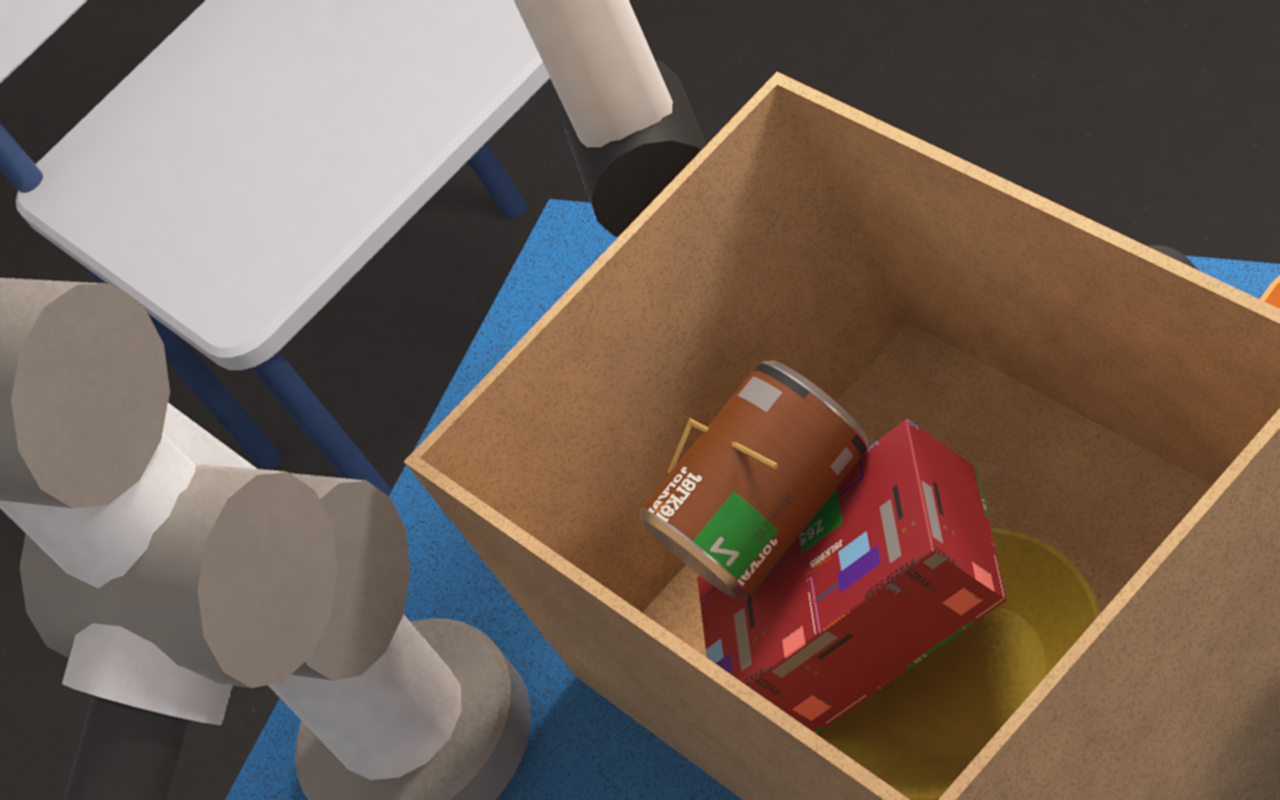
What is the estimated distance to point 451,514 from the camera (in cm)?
154.7

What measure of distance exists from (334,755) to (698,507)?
0.313 metres

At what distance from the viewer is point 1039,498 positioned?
5.302 feet

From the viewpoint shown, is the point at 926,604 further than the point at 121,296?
Yes

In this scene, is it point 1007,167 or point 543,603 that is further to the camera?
point 1007,167

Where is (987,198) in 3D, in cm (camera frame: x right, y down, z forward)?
(18.0, -10.4, 148.7)

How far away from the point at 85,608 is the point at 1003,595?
0.464 meters

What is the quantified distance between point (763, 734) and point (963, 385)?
383mm

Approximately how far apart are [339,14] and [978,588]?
4.457 feet

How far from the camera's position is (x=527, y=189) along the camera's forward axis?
123.14 inches

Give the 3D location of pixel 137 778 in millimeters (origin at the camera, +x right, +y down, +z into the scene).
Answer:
(-247, 186, 1416)

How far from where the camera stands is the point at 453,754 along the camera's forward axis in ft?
5.369

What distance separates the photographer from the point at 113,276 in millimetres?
2579

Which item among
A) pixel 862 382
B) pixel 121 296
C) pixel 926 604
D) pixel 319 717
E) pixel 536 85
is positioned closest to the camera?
pixel 121 296

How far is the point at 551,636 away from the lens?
1627 mm

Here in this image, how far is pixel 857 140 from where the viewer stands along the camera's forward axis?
1.560 metres

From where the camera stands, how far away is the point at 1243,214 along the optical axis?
2.694 m

